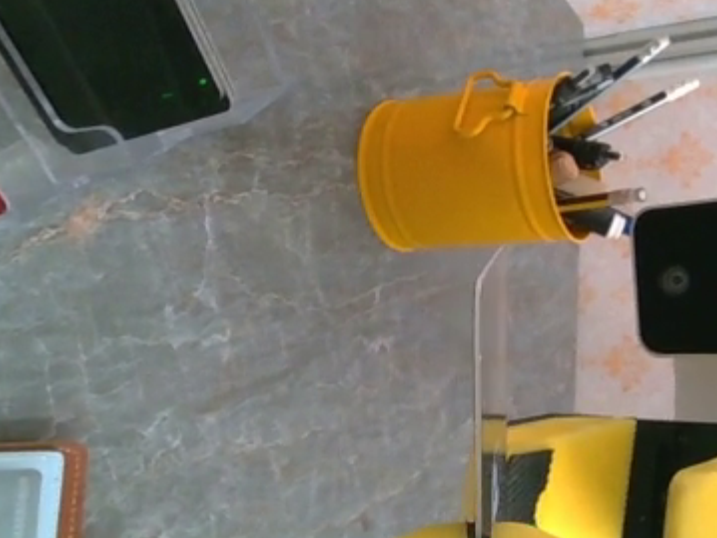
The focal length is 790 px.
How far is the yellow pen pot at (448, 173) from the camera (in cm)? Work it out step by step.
True size ≈ 8.8 cm
Edges: (464, 88), (473, 245)
Apparent size = √((473 − 464)² + (245 − 88)²) = 157 px
Distance = focal length × true size / apparent size = 790 × 8.8 / 157 = 44.3 cm
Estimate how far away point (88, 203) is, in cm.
28.9
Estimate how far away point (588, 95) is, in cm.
42.3
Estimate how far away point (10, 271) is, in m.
0.26
